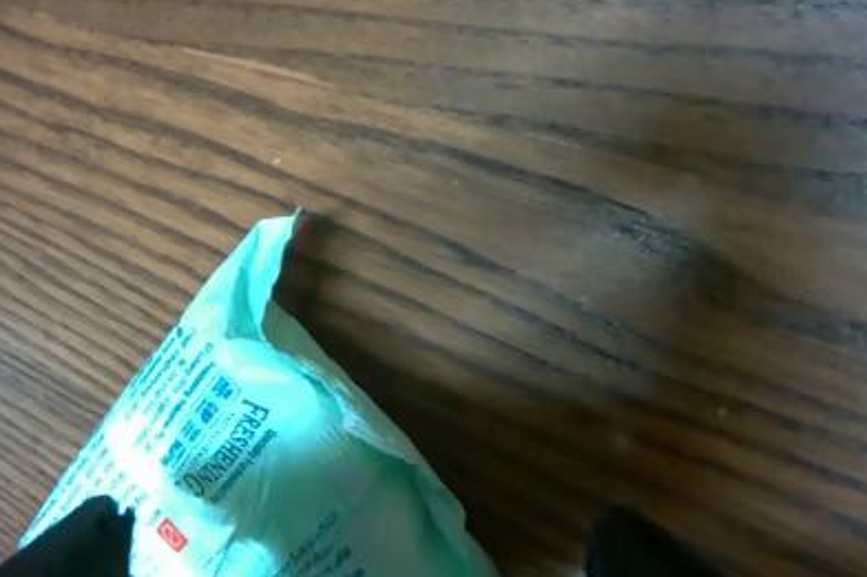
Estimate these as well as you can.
Could you work out how far sideways the hand has to go to line up with the green packet, in mm? 8 millimeters left.
